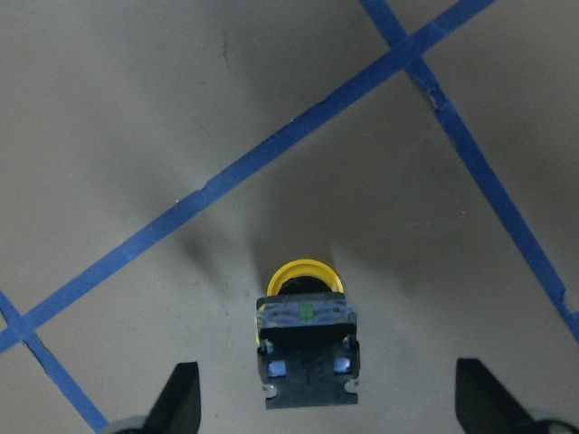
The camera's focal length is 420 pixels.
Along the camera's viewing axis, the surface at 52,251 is 21.6 centimetres out.
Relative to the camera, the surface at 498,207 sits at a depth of 21.0 centimetres.
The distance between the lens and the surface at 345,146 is 20.7 centimetres.
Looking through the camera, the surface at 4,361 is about 22.5 centimetres away.
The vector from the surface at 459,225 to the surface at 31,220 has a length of 21.8 centimetres.
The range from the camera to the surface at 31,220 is 21.4 centimetres.
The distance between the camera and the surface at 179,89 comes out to 20.4 centimetres.
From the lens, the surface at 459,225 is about 21.1 centimetres away.
